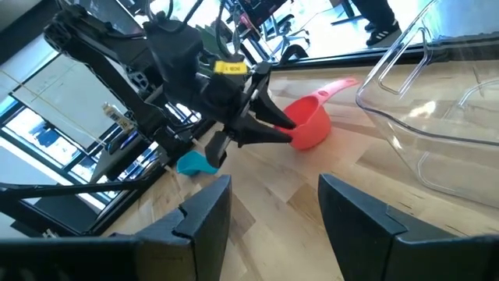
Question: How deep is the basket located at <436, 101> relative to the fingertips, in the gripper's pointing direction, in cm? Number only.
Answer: 19.5

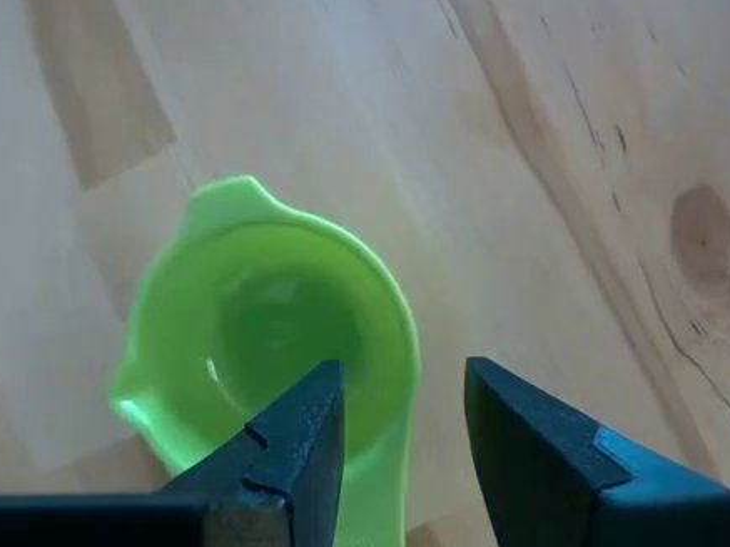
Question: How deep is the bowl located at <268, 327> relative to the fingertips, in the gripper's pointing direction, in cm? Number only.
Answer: 3.5

